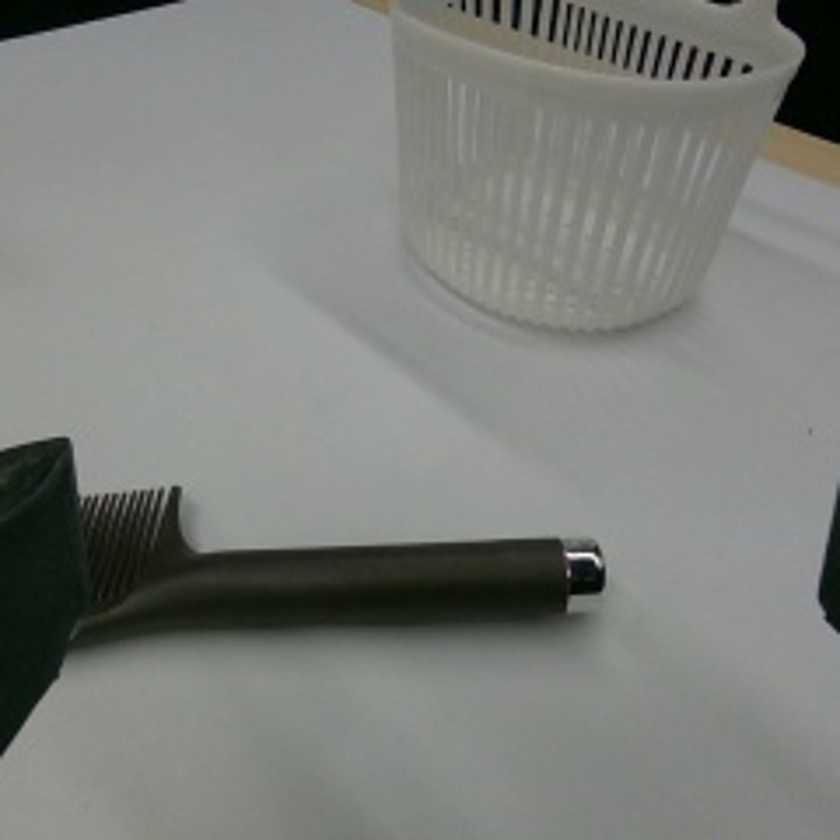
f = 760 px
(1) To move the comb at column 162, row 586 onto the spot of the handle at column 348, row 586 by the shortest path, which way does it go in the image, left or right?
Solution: right
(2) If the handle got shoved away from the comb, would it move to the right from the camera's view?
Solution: yes
